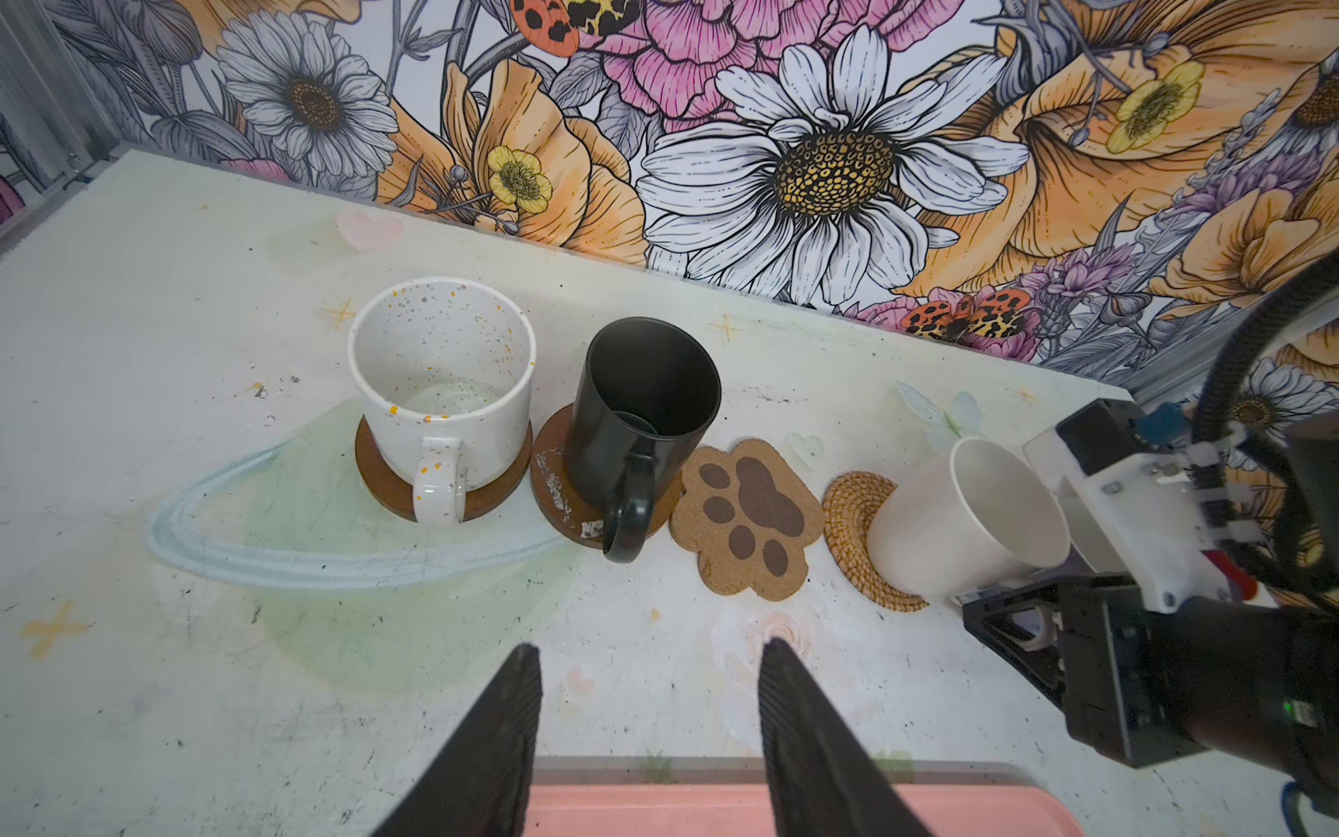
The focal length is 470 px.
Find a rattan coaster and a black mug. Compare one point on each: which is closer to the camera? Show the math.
Rattan coaster: pixel (858, 492), depth ≈ 39.5 cm
Black mug: pixel (648, 390), depth ≈ 32.4 cm
Compare the depths: 32.4 < 39.5
Closer: black mug
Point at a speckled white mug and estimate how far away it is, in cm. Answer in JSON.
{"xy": [439, 338], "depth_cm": 28.8}
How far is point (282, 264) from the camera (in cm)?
36.6
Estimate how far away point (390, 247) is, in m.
0.405
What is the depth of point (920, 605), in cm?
35.3
